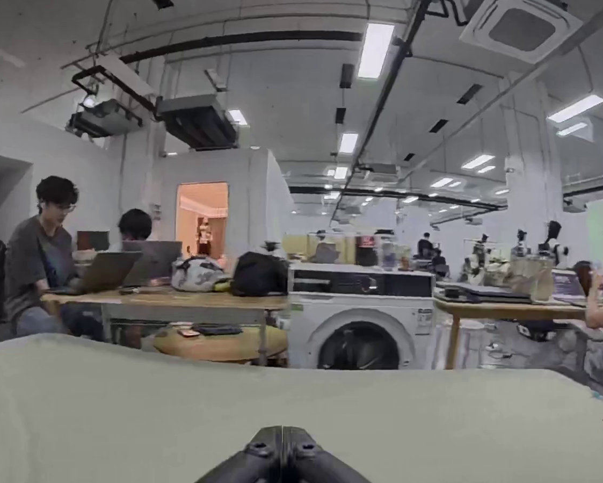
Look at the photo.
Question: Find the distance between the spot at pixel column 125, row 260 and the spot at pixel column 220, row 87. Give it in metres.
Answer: 6.81 metres

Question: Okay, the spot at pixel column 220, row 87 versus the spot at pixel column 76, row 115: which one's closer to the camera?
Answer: the spot at pixel column 76, row 115

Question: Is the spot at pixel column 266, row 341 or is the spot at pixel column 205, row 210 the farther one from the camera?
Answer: the spot at pixel column 205, row 210

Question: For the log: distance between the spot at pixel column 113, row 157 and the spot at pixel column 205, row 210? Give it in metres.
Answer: 2.31 metres

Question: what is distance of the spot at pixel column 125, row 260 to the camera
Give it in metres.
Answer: 1.16 metres

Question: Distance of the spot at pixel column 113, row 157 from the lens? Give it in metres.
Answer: 5.32 metres

